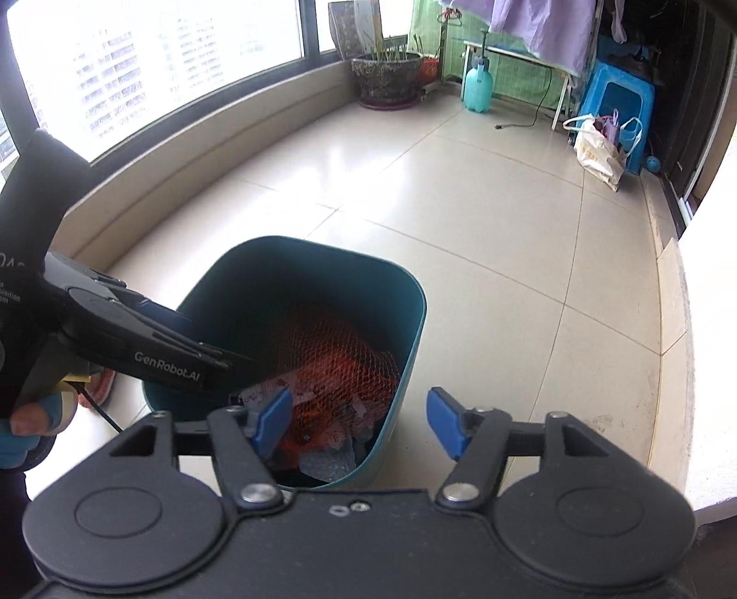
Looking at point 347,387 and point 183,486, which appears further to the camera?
point 347,387

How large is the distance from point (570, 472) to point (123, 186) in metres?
0.998

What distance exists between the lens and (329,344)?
402mm

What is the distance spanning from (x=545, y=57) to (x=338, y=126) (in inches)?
33.20

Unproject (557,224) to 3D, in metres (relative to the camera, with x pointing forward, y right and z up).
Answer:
(0.784, 0.492, 0.239)

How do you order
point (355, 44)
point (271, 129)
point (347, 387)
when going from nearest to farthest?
point (347, 387), point (271, 129), point (355, 44)

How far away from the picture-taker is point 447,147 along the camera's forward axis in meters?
1.020

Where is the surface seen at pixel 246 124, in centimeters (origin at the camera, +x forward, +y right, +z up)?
(93.0, -40.2, 61.8)

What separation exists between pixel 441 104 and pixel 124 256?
1356 millimetres

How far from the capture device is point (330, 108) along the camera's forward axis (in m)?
1.216

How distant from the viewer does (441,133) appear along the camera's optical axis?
3.572 feet

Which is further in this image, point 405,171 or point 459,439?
point 405,171

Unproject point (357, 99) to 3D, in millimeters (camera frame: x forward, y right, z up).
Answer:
(1301, -59, 955)

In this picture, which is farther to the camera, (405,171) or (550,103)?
(550,103)

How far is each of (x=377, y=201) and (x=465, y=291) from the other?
0.349 meters

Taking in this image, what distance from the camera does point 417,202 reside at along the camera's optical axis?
0.830 metres

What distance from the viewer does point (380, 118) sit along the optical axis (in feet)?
3.835

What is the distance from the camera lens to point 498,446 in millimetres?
71

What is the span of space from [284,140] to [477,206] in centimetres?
72.8

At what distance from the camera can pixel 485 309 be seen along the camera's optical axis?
627 mm

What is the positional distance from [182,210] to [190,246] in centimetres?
19.5

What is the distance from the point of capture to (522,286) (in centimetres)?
66.0

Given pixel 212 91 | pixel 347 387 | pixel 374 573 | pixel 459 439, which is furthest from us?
pixel 212 91
